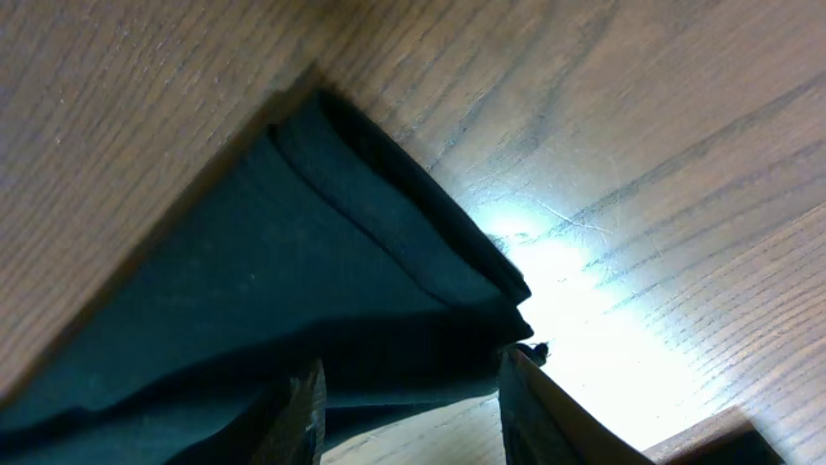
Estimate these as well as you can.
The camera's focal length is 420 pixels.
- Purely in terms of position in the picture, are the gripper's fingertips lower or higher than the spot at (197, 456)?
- higher
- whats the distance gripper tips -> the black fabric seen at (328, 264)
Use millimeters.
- about 86mm
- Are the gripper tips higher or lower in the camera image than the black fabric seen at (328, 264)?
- lower
